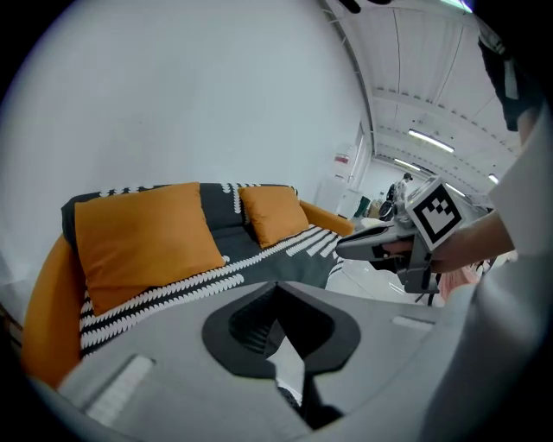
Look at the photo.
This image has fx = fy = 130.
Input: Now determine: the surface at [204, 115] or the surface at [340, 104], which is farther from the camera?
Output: the surface at [340, 104]
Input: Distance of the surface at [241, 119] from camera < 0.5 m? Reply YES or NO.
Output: NO
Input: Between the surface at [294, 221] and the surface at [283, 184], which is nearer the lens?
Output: the surface at [294, 221]
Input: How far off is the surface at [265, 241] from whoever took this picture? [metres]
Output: 0.734 m
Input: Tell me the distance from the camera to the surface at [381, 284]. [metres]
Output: 1.230 m
